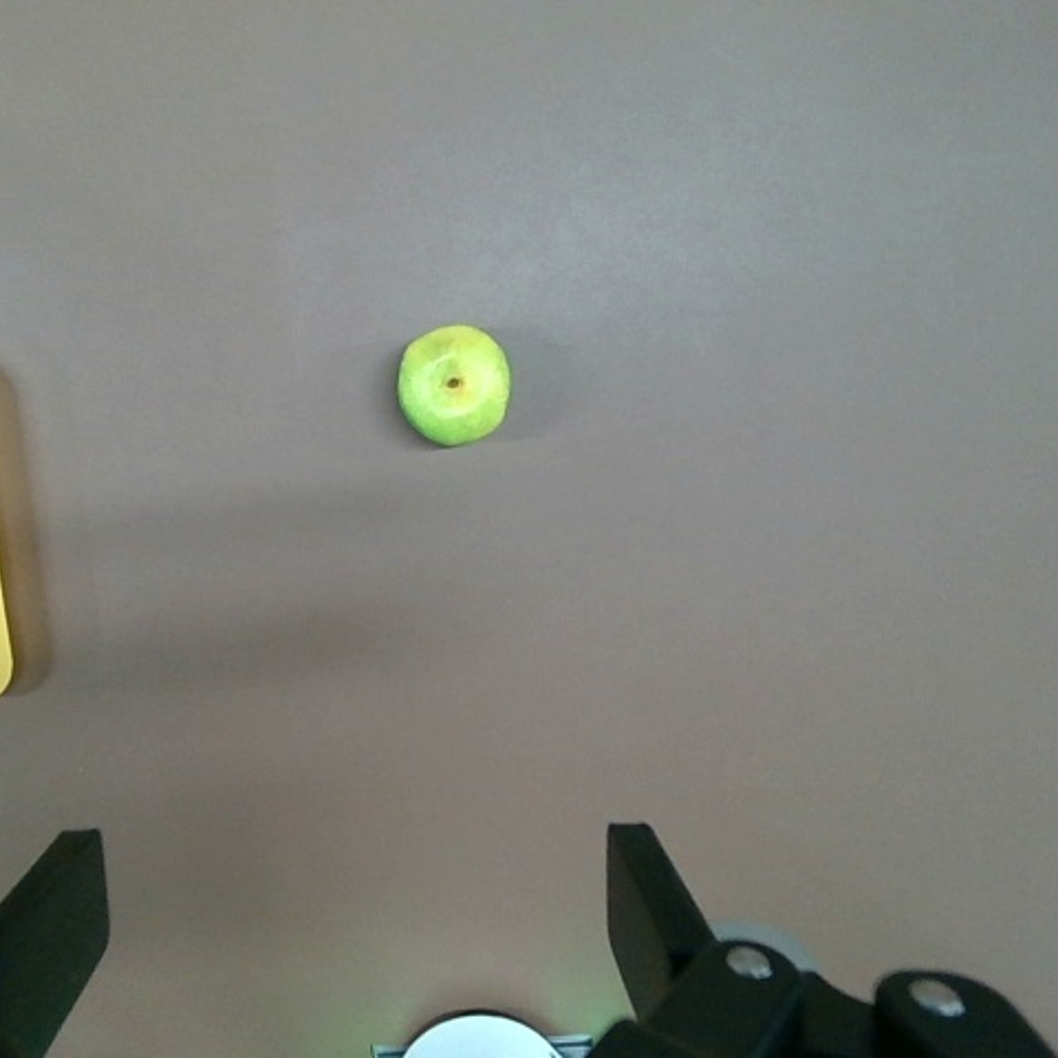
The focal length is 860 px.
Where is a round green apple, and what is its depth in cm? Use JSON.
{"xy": [455, 373], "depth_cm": 54.6}
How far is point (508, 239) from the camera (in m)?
0.589
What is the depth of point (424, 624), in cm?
64.6
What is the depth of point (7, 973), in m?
0.114
